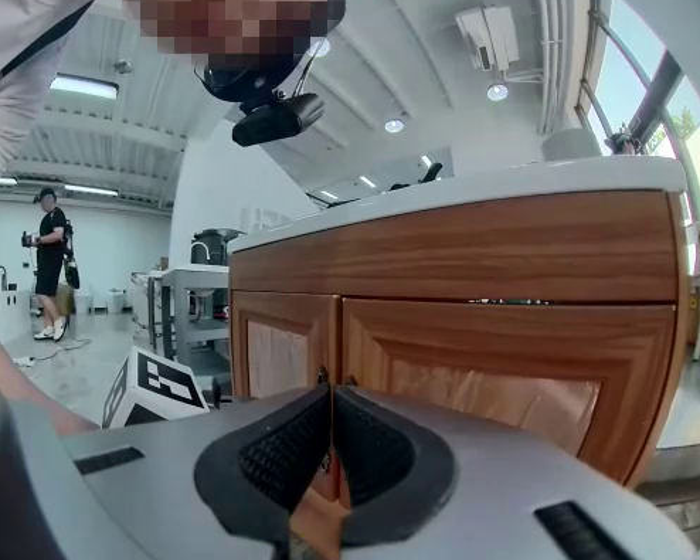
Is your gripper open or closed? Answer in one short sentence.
The gripper looks closed or nearly closed, with its two black fingertips close together at the tips.
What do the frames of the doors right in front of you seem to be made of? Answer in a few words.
Brown wood, or a wood-look finish
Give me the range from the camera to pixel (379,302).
21.0 cm
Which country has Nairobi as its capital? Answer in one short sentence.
Nairobi is the capital of Kenya.
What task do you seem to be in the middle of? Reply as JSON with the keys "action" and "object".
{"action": "reaching for the door handles, probably to open or close a door", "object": "wooden cabinet"}
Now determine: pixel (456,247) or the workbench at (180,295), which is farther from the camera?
the workbench at (180,295)
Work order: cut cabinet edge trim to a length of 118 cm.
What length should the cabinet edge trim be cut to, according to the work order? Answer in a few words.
118 cm
